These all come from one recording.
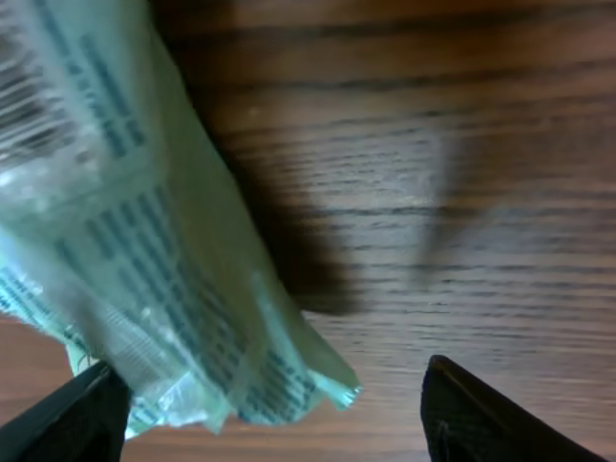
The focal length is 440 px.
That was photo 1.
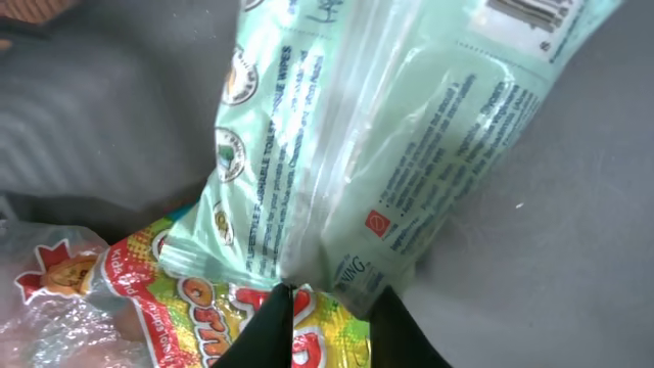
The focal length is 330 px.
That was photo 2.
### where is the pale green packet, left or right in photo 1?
left

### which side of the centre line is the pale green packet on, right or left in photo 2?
right

